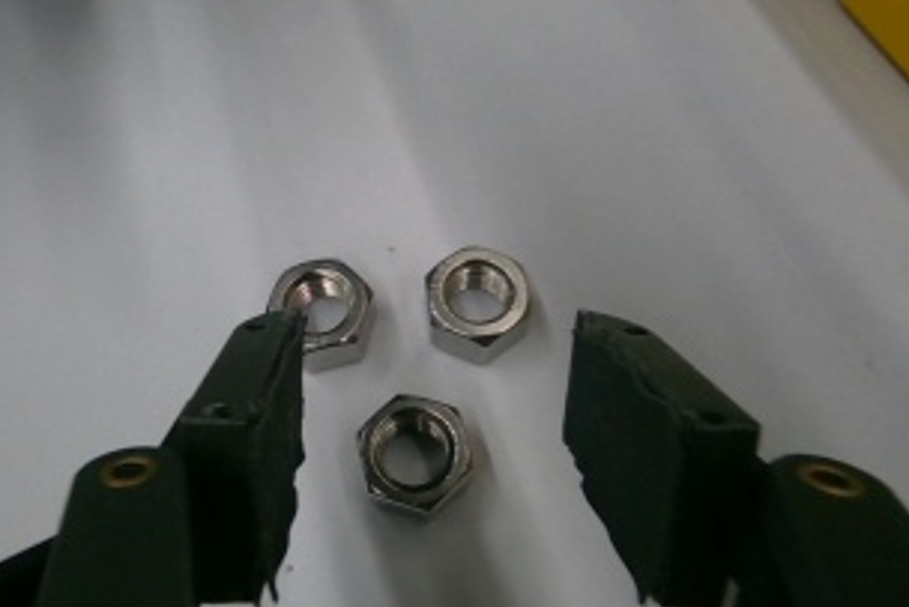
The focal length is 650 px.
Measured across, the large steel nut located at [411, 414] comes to 2.2 cm.
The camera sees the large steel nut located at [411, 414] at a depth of 12.6 cm.
